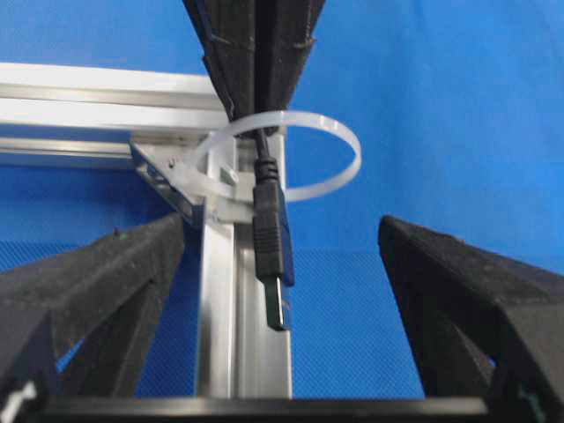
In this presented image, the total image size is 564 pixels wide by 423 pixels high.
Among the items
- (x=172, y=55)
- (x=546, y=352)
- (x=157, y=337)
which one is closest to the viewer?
(x=546, y=352)

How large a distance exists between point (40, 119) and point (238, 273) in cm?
9.2

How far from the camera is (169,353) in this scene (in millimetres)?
195

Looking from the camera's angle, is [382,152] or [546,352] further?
[382,152]

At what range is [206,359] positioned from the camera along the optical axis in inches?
6.78

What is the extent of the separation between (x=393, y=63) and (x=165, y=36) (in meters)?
0.115

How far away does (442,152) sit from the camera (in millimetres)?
257

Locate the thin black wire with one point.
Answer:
(262, 145)

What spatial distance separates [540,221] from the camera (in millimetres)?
244

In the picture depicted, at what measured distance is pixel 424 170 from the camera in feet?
0.823

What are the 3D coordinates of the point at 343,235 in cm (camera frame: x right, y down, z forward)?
(2.9, 1.1, 22.8)

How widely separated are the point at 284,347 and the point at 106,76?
0.412 feet

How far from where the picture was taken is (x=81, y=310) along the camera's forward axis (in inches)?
3.57

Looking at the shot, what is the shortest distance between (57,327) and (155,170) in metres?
0.136

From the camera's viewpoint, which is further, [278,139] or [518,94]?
[518,94]

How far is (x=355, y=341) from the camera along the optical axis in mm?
206

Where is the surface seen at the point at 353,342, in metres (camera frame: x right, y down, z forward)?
(0.030, 0.049, 0.206)

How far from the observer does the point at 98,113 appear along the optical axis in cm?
21.0
